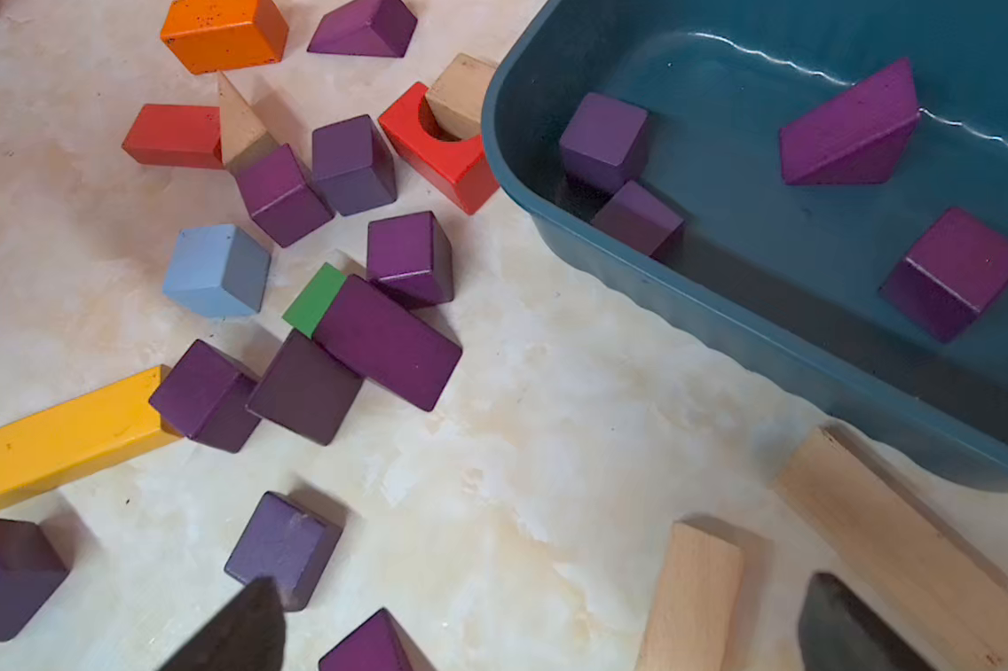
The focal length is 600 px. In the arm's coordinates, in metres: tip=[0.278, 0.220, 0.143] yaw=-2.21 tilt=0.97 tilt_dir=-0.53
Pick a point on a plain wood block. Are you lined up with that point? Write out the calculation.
Plain wood block: pixel (895, 547)
Where the gripper would land if it went straight down: (598, 615)
Offset right in the image ≈ 0.097 m
Offset up in the image ≈ 0.019 m
Image right, in the arm's axes = (cos(yaw), sin(yaw)) = (cos(-2.21), sin(-2.21)) = (-0.597, -0.803)
Image up, in the arm's axes = (-sin(yaw), cos(yaw)) = (0.803, -0.597)
Move = offset right × image right + offset up × image up = 0.097 × (-0.597, -0.803) + 0.019 × (0.803, -0.597) = (-0.043, -0.089) m
Target = tip + move = (0.278, 0.220) + (-0.043, -0.089) = (0.235, 0.131) m
Length of the move = √((-0.043)² + (-0.089)²) = 0.099 m
Lined up (within 0.02 m)? 0.099 ≥ 0.02, so no
